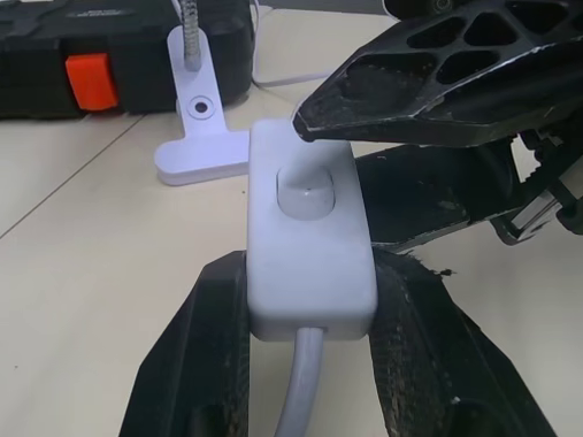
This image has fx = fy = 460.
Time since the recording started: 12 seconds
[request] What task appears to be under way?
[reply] Gripping or handling a white button device
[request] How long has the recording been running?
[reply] 12 seconds
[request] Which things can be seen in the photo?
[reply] White button device with cable, black grippers, white clamp-like piece, black case with orange latch, pale tabletop
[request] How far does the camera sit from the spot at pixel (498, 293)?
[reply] 21.4 cm
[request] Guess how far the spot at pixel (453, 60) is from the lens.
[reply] 7.5 cm
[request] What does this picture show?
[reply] A white rectangular device with a round button and a cable is between black gripper fingers above a pale surface, with another black gripper reaching in from the right.
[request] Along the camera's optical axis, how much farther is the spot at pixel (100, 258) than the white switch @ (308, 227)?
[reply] 15.0 cm
